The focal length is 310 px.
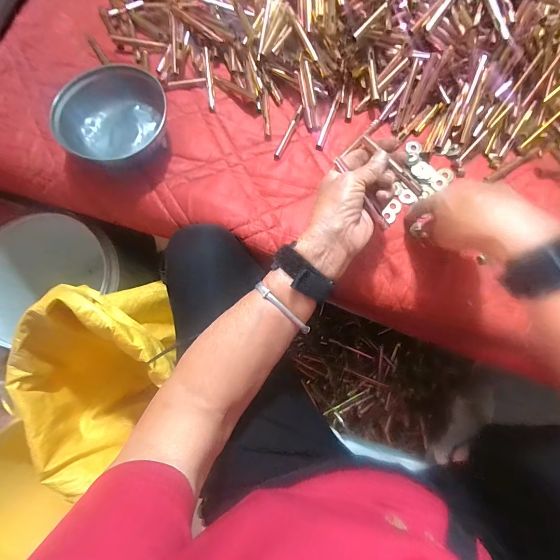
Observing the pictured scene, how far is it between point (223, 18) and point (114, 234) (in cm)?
40.9

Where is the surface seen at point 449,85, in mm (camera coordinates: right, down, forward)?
(242, -278, 438)

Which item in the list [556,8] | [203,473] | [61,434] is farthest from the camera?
[61,434]

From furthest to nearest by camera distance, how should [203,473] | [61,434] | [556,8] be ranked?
[61,434] → [556,8] → [203,473]

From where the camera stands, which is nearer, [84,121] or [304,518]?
[304,518]

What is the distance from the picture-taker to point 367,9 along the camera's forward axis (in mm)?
415

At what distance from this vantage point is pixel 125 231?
621mm

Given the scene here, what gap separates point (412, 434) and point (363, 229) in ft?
1.877

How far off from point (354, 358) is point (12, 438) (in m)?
0.646

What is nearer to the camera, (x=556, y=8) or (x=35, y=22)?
(x=556, y=8)

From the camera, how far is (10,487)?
53.3cm

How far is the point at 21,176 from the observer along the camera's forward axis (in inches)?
17.97

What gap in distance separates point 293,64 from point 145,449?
0.472 metres

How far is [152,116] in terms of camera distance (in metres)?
0.432

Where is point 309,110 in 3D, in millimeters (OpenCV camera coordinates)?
(42, -241, 435)

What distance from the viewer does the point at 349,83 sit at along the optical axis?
0.448 metres

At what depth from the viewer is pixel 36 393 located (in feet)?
1.472

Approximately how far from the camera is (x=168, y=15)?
457 millimetres

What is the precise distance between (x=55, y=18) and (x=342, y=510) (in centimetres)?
81.8

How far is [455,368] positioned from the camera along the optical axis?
0.727 metres

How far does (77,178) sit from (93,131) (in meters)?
0.076

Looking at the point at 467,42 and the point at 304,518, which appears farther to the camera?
the point at 467,42

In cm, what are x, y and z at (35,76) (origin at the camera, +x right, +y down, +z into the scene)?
(-38.1, -31.8, 47.8)
